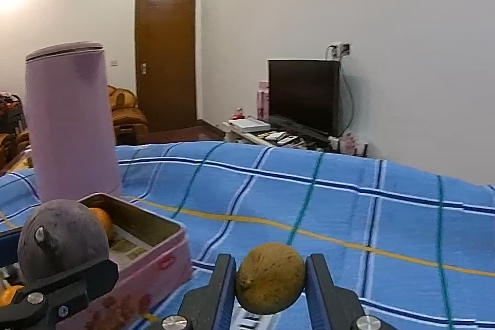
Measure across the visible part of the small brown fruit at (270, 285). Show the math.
Physical span ≈ 2.7 cm
Endpoints: (270, 242), (270, 315)
Span in pixels = 315 - 242 = 73 px
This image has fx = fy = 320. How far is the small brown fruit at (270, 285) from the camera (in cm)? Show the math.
Depth = focal length × physical span / span in pixels = 320 × 2.7 / 73 = 11.8 cm
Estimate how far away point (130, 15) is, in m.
3.596
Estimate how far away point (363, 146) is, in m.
1.714
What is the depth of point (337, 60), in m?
1.767
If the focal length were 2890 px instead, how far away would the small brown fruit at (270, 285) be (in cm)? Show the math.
Depth = focal length × physical span / span in pixels = 2890 × 2.7 / 73 = 106.9 cm
